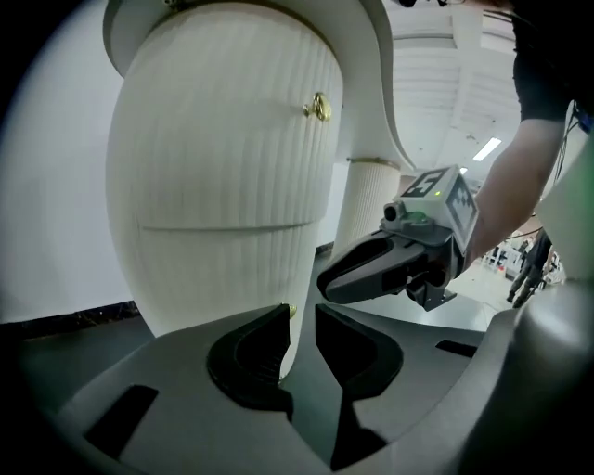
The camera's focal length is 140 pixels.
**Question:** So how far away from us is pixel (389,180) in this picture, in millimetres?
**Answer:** The camera is 576 millimetres from pixel (389,180).

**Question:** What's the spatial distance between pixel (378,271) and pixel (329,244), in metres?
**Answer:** I get 1.280 metres.

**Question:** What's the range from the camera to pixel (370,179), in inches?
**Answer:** Estimated at 23.1 inches.

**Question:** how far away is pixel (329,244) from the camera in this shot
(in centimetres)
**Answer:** It's about 136.4 centimetres away.

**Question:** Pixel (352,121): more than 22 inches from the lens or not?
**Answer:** no

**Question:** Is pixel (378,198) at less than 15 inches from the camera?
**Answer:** no

